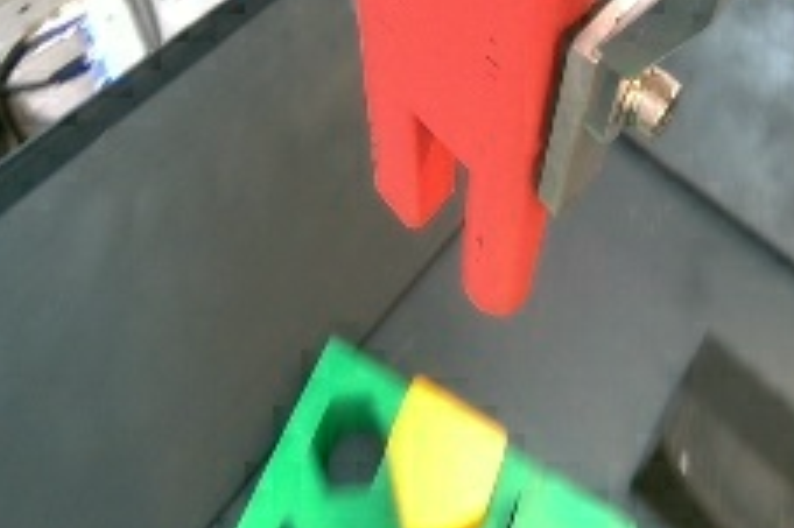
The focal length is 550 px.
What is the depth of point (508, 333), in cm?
46.3
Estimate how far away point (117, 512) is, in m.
0.35
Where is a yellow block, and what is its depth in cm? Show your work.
Location: (445, 456)
Edges: (391, 457), (490, 490)
Size in pixels = √((490 - 391)² + (490 - 457)²) = 104 px
True size ≈ 5.8 cm
Depth = focal length · true size / size in pixels = 550 · 5.8 / 104 = 30.7 cm
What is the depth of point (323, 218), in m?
0.43
